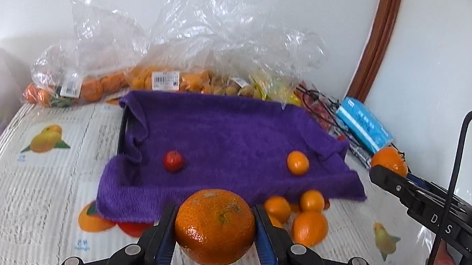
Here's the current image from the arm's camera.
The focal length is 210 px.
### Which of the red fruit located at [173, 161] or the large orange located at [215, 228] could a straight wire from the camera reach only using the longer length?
the red fruit

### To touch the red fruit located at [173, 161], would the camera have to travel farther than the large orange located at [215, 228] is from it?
yes

